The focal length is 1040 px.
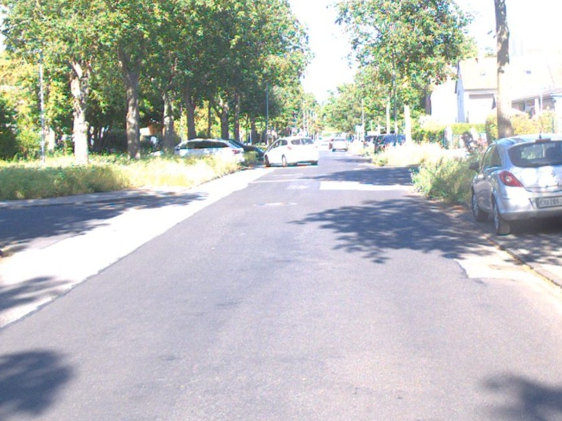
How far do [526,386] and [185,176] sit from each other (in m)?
28.7

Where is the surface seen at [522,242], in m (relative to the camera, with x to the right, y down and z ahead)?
(3.49, 0.45, 14.87)

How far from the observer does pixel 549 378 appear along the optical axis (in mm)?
6677

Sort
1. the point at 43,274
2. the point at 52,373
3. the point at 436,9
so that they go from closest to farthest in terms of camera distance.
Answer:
1. the point at 52,373
2. the point at 43,274
3. the point at 436,9

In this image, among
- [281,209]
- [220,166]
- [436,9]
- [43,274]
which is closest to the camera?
[43,274]

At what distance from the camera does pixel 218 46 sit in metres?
51.8

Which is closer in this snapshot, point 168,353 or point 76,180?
point 168,353

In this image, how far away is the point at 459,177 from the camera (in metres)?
24.3

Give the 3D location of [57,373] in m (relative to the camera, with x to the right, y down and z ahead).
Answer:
(-1.49, 1.03, 7.22)

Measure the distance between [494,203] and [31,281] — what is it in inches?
308

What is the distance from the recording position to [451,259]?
13.0 meters

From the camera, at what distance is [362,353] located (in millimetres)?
7421

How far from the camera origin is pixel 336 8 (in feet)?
172

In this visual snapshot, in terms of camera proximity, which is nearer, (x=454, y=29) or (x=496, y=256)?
(x=496, y=256)

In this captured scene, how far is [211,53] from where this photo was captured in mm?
51788

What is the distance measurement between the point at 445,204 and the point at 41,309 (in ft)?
46.5

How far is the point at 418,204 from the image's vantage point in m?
23.0

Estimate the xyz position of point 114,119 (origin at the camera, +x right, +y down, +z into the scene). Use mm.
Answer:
(-11151, -5856, 70926)

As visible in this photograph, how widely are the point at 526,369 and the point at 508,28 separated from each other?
54.9 ft

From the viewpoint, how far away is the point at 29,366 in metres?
7.46

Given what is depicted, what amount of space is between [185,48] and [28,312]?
37194 millimetres

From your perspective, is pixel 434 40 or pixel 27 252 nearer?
pixel 27 252

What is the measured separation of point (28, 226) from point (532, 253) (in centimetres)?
1022
